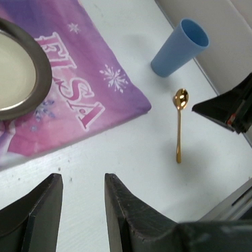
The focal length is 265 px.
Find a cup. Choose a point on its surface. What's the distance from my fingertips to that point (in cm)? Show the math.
Where the fingertips would meet: pixel (81, 178), depth ≈ 14.9 cm
Cup: pixel (180, 46), depth ≈ 59.6 cm
Ahead = object depth - fingertip depth = 59.6 - 14.9 = 44.7 cm
Right of the fingertips ≈ 20.6 cm
Down from the fingertips ≈ -25.0 cm
Distance = √(ahead² + right² + down²) = √(44.7² + 20.6² + (-25.0)²) = 55.2 cm
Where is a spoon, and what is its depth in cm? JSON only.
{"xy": [180, 125], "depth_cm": 63.6}
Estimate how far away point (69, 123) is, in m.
0.48
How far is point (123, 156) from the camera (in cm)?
52.1
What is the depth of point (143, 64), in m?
0.67
